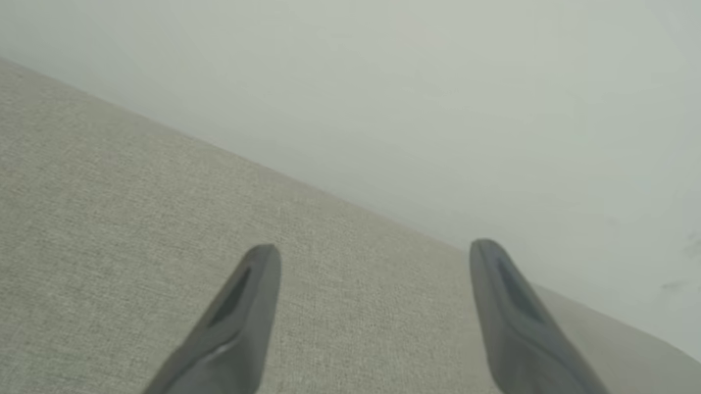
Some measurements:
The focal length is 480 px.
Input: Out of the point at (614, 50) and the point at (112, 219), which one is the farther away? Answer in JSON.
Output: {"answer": "point at (614, 50)"}
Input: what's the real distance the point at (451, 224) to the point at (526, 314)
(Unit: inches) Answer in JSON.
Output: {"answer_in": 25.4}
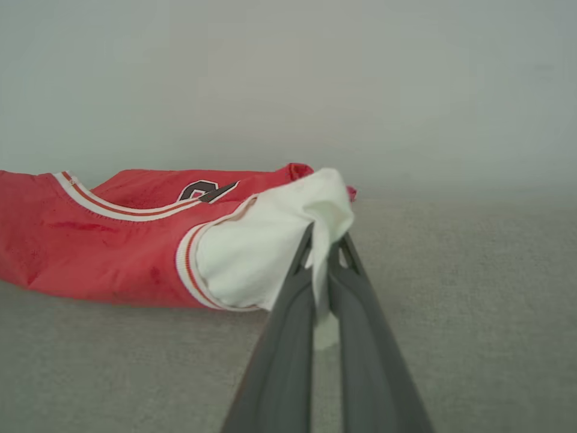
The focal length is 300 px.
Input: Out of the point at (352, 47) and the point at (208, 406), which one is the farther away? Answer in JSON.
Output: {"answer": "point at (352, 47)"}
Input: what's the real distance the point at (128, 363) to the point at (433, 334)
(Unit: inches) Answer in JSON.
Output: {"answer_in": 8.5}
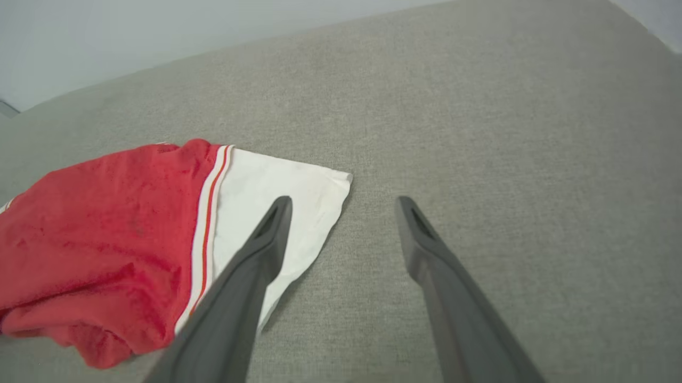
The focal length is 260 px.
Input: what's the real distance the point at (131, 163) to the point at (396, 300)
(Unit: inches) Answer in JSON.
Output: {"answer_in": 10.4}
